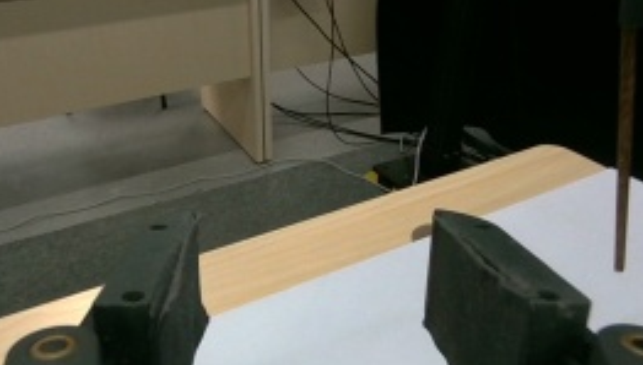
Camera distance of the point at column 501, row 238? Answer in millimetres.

93 mm

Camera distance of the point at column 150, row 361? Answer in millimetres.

68 mm

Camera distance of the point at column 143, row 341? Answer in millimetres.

68 mm

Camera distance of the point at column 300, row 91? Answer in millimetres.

2437 mm

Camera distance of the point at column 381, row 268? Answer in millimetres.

440 mm

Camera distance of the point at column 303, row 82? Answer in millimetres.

2545 mm

